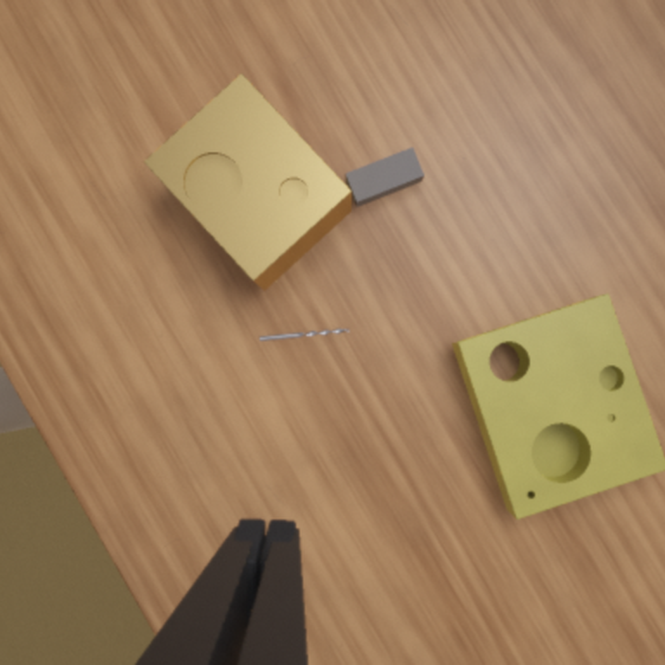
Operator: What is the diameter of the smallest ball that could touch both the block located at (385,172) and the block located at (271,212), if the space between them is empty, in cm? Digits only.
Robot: 0.5
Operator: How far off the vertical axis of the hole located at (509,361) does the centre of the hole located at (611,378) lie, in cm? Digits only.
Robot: 6.8
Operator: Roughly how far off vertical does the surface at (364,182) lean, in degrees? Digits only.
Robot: 90
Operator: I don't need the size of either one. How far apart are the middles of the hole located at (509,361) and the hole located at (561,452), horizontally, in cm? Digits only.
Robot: 6.9
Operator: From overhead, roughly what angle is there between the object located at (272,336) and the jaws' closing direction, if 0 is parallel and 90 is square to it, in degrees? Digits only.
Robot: 8
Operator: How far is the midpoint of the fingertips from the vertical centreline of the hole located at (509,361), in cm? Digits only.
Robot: 13.4
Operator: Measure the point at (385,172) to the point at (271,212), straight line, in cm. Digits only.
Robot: 9.2
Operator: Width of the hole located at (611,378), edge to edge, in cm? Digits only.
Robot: 1.7
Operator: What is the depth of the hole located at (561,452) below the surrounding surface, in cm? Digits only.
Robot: 2.2
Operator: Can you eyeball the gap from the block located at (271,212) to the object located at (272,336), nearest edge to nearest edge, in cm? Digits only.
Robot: 3.1
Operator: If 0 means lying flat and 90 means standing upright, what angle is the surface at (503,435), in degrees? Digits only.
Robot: 0
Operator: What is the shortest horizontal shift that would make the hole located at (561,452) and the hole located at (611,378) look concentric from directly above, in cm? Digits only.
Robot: 5.9
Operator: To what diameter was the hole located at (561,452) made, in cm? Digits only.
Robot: 3.9
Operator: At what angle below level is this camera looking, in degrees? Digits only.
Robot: 87
